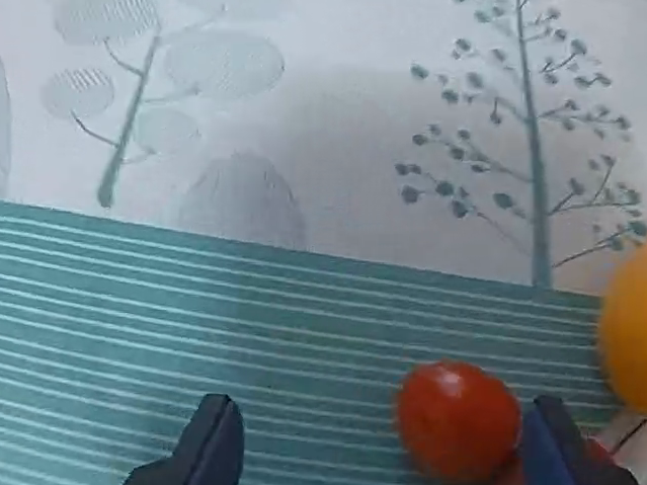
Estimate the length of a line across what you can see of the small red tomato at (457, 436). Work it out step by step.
Real size ≈ 2.9 cm
Edges: (457, 362), (457, 480)
Size in pixels = 480 − 362 = 118 px
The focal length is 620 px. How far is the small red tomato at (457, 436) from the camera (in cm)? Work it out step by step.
Distance = focal length × real size / size in pixels = 620 × 2.9 / 118 = 15.2 cm
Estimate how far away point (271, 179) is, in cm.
17.6
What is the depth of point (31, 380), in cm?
14.6
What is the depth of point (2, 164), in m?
0.16
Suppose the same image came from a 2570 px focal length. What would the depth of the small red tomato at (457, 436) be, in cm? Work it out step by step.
Distance = focal length × real size / size in pixels = 2570 × 2.9 / 118 = 63.2 cm
